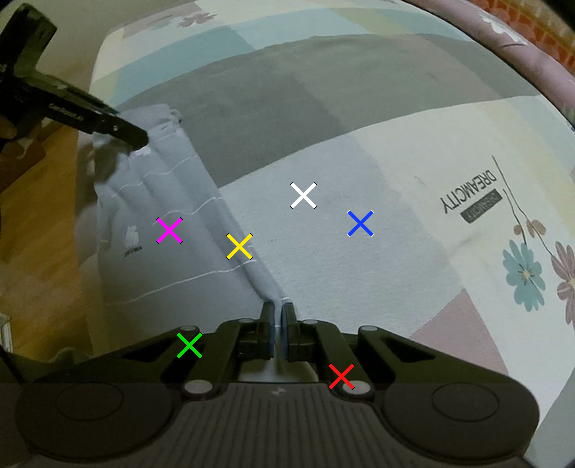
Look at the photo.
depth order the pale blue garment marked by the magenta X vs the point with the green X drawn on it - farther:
pale blue garment marked by the magenta X
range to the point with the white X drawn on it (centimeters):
21.3
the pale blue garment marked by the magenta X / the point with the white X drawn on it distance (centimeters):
10.9
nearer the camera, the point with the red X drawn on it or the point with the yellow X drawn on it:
point with the red X drawn on it
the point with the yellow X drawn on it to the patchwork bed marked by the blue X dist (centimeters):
9.4
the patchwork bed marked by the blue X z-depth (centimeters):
20.1
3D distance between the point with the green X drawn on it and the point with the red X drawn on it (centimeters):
4.9
